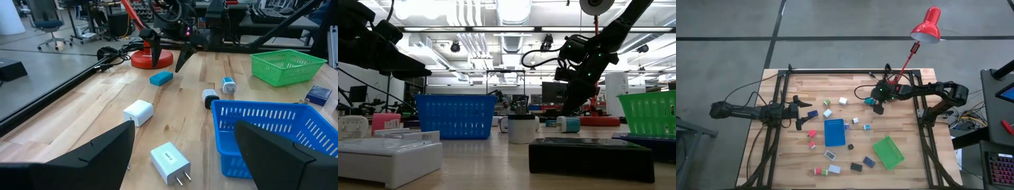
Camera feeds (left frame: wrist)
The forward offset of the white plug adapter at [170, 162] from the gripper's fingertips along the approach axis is 7.9 centimeters.
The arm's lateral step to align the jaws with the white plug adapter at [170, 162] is 1.1 centimeters left.
